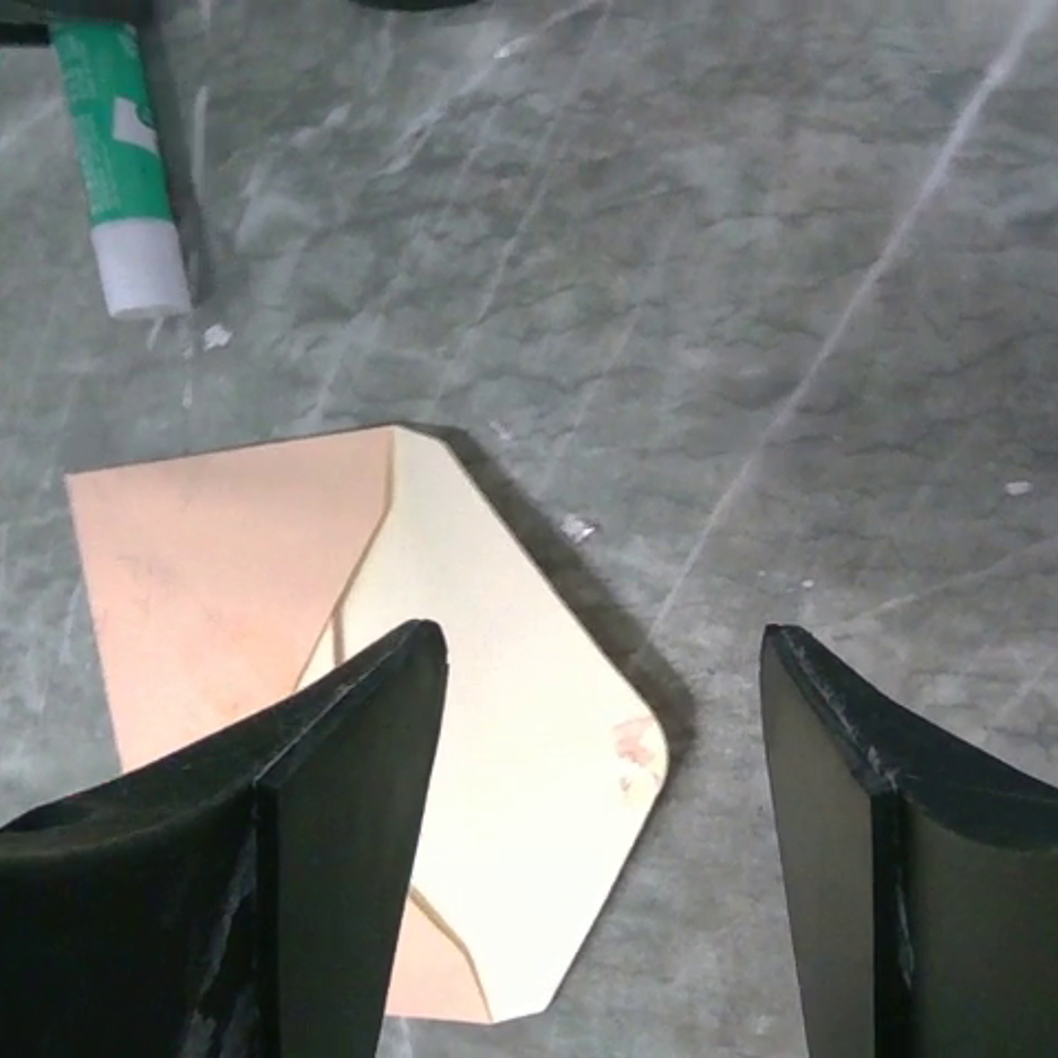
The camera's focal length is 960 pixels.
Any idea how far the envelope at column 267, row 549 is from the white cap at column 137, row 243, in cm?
8.3 centimeters
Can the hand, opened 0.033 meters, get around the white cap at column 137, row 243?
yes
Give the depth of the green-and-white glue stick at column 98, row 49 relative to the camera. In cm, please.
23.1 centimeters
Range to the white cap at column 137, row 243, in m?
0.235 meters
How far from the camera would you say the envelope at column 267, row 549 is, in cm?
25.5 centimeters
